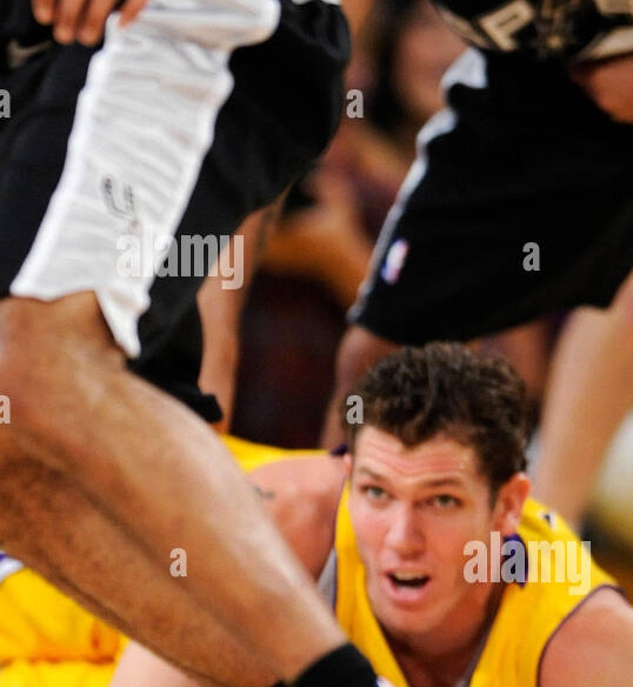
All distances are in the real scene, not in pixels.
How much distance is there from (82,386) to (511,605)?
2.06 meters

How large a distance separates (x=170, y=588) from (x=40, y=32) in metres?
0.76

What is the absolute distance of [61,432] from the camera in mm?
4830

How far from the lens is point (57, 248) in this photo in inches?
194

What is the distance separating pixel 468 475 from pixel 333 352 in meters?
6.34

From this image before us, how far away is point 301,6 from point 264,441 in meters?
7.09

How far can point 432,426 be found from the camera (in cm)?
647

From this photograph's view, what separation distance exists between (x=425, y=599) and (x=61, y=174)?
1.73 m

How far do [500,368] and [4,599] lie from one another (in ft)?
4.82

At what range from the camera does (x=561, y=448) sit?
32.5 ft

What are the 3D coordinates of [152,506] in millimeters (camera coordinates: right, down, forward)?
(-182, 181, 4795)

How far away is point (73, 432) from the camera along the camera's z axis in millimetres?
4827

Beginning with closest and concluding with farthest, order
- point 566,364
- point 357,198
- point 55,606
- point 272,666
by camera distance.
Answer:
point 272,666
point 55,606
point 566,364
point 357,198

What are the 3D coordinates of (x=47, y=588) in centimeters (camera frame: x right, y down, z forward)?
(-49, 44, 779)

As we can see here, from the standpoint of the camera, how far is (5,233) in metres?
5.04

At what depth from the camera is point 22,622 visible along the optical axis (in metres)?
7.83

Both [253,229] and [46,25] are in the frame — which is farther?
[253,229]

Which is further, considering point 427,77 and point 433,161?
point 427,77

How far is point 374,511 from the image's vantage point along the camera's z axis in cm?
659

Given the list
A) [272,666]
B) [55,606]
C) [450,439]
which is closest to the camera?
[272,666]

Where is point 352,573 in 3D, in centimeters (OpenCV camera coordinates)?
(6, 36, 682)

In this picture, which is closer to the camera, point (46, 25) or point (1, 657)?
point (46, 25)

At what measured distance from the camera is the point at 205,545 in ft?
15.6
